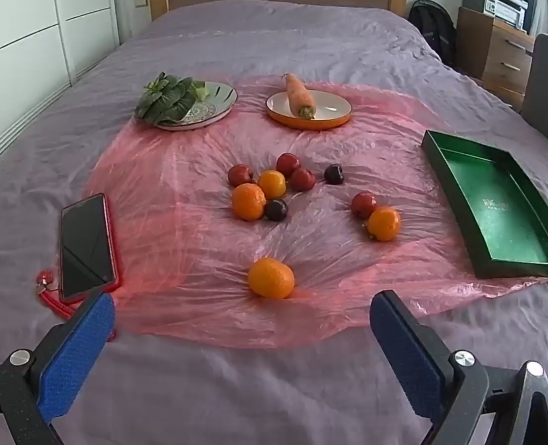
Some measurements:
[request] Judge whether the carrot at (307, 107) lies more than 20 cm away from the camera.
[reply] yes
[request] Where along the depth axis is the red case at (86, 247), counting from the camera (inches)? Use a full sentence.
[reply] The red case at (86, 247) sits 12.2 in from the camera.
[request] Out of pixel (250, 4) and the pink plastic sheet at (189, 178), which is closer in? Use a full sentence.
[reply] In the depth comparison of pixel (250, 4) and the pink plastic sheet at (189, 178), the closer one is the pink plastic sheet at (189, 178).
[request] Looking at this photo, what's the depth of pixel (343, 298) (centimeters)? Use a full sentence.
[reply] The camera is separated from pixel (343, 298) by 27.3 cm.
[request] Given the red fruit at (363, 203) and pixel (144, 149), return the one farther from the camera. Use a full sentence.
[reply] Of the red fruit at (363, 203) and pixel (144, 149), the one with the larger depth is pixel (144, 149).
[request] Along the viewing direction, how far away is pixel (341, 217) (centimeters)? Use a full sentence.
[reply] Pixel (341, 217) has a depth from the camera of 35.9 cm.
